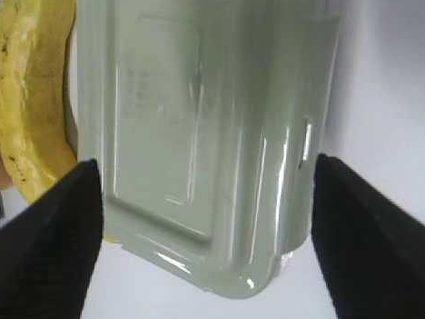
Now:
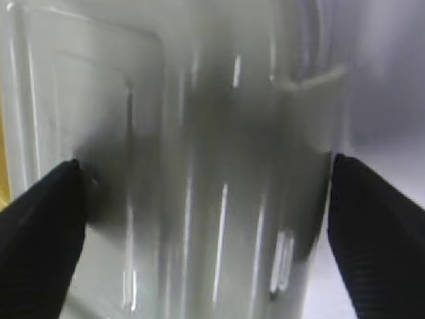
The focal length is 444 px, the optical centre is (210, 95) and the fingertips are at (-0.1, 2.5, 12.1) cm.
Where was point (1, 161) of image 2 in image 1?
[44, 135]
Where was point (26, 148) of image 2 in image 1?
[106, 94]
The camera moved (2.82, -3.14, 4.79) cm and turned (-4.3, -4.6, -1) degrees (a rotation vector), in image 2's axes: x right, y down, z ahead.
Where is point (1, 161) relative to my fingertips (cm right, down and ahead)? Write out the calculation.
Same point in image 1: (44, 135)
Lens distortion: small
With the camera's turn undone = (44, 135) rotated by (4.3, 4.6, 1) degrees = (84, 98)
Parallax in x = 84 − 1 = 83 px
Pixels from centre = 84 − 210 = -126 px
Depth = (focal length × move right − pixels from centre × move ahead) / parallax = (444 × 2.82 − (-126) × 4.79) / 83 = (1252.08 − (-603.54)) / 83 = 1855.62 / 83 = 22.4 cm
Right of the camera = (x − centre x) × depth / focal length = (1 − 210) × 22.4 / 444 = -10.5 cm
Down from the camera = (y − centre y) × depth / focal length = (161 − 95) × 22.4 / 444 = 3.3 cm
Offset = (right, down, depth) − fingertips = (-10.5, 3.3, 22.4) − (-0.1, 2.5, 12.1) = (-10.4, 0.8, 10.3) cm
Is that point where the fingertips would close? no
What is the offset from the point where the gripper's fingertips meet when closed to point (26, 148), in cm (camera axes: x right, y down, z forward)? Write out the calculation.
Same point in image 1: (106, 94)
Lens distortion: small
With the camera's turn undone = (106, 94) rotated by (4.3, 4.6, 1) degrees = (143, 59)
Parallax in x = 143 − 26 = 117 px
Pixels from centre = 143 − 210 = -67 px
Depth = (focal length × move right − pixels from centre × move ahead) / parallax = (444 × 2.82 − (-67) × 4.79) / 117 = (1252.08 − (-320.93)) / 117 = 1573.01 / 117 = 13.4 cm
Right of the camera = (x − centre x) × depth / focal length = (26 − 210) × 13.4 / 444 = -5.6 cm
Down from the camera = (y − centre y) × depth / focal length = (148 − 95) × 13.4 / 444 = 1.6 cm
Offset = (right, down, depth) − fingertips = (-5.6, 1.6, 13.4) − (-0.1, 2.5, 12.1) = (-5.5, -0.9, 1.3) cm
Is that point where the fingertips would close? no
